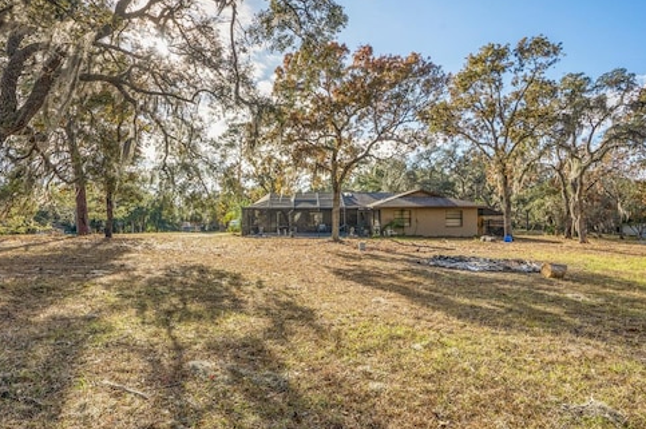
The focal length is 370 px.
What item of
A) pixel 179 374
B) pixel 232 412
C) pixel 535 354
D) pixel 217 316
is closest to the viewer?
pixel 232 412

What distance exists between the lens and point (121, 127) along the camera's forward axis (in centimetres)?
1132

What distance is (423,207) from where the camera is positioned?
23.7m

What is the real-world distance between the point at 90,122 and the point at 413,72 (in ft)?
37.8

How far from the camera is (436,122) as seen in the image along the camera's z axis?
16273mm

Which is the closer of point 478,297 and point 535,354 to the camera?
point 535,354

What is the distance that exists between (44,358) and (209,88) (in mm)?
7273

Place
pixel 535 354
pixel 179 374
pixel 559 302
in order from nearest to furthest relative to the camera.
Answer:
pixel 179 374 < pixel 535 354 < pixel 559 302

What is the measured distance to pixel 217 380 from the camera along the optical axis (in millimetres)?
2765

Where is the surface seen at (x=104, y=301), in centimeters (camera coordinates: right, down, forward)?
(-299, 119, 479)

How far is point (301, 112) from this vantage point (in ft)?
45.9

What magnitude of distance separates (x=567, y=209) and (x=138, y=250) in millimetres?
24601

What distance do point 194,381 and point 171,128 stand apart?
310 inches

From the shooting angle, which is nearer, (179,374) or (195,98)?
(179,374)

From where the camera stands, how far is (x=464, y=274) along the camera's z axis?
8.43 meters

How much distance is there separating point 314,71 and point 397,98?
3.63 meters

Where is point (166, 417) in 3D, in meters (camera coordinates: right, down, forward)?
(-0.97, 1.24, 2.21)

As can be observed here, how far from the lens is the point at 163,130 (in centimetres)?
855

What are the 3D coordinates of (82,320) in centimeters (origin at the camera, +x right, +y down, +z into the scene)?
(-272, 119, 393)

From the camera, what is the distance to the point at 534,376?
3148 millimetres

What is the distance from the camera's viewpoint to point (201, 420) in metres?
2.21

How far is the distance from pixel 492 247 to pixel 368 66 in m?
8.38
